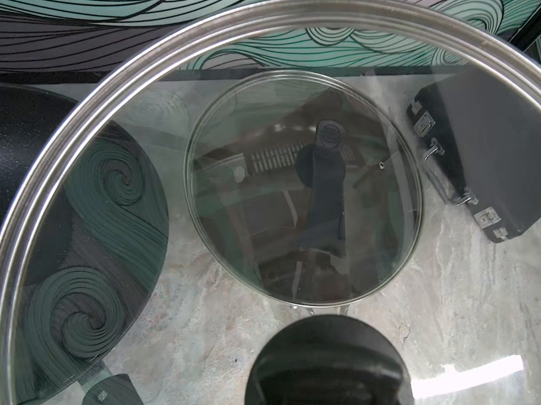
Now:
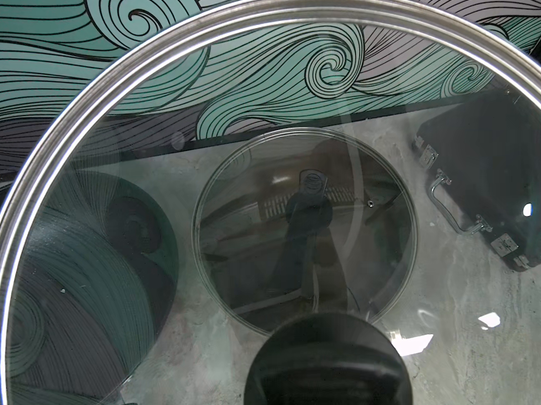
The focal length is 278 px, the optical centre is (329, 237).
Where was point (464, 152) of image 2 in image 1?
[460, 124]
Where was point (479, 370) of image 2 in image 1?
[460, 330]
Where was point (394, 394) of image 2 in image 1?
on the gripper
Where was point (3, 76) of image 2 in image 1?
out of view
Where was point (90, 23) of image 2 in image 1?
out of view
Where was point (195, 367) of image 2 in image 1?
[183, 333]
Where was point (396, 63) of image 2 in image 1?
hidden
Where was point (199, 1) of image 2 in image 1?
out of view
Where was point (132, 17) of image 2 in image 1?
out of view
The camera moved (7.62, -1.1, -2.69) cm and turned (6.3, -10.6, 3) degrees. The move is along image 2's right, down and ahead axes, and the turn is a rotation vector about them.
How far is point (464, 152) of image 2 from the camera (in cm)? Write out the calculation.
Match in image 1: (460, 124)
Lens distortion: small, but non-square pixels can throw off triangulation
Estimated depth ≈ 49.9 cm
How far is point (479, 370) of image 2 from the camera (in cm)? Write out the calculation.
Match in image 1: (460, 330)
Lens distortion: small, but non-square pixels can throw off triangulation
Estimated depth ≈ 41.6 cm
